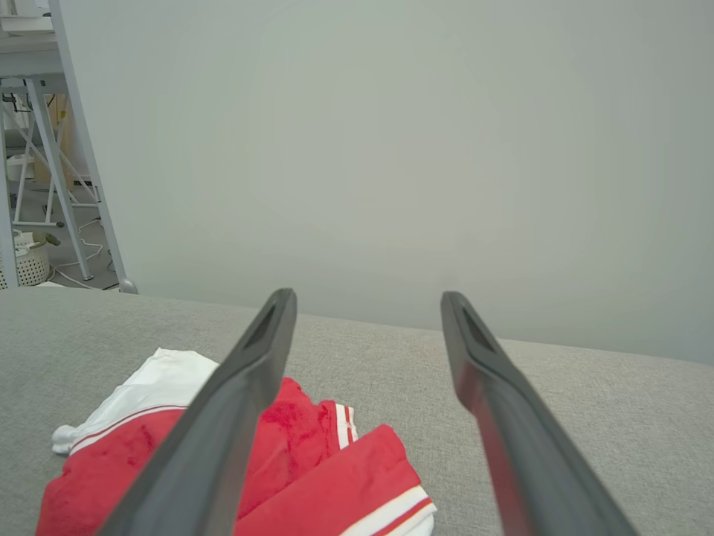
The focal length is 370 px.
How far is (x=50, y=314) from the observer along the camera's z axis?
452 millimetres

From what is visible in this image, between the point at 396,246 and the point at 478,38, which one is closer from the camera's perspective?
the point at 478,38

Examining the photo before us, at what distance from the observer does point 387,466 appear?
218mm

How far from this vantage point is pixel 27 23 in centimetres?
71.0

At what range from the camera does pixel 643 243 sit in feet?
1.695

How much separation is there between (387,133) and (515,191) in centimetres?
20.7

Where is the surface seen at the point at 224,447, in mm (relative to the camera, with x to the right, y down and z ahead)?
(-24, 33, 67)

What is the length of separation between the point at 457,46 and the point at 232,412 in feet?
1.774

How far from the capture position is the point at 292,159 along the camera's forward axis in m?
0.606

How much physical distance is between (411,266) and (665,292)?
0.378 m

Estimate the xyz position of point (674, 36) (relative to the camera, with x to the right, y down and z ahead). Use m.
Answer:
(0.374, -0.271, 0.411)

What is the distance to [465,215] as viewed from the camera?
568 millimetres

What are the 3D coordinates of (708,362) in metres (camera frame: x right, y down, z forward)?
(0.554, 0.148, 0.559)

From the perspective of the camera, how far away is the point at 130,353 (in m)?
0.376

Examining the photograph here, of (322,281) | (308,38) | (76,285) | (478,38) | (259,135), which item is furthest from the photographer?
(76,285)

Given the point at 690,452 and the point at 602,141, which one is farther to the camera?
the point at 602,141

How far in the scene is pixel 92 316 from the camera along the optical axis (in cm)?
45.3

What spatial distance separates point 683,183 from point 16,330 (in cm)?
85.2

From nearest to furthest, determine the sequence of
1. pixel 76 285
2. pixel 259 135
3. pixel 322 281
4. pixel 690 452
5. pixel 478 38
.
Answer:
pixel 690 452 → pixel 478 38 → pixel 259 135 → pixel 322 281 → pixel 76 285

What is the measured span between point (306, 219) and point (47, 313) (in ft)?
1.268

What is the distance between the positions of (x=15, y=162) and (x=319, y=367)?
2892 millimetres

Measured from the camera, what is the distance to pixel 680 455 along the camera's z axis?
0.901ft

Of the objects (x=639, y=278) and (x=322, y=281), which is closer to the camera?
(x=639, y=278)
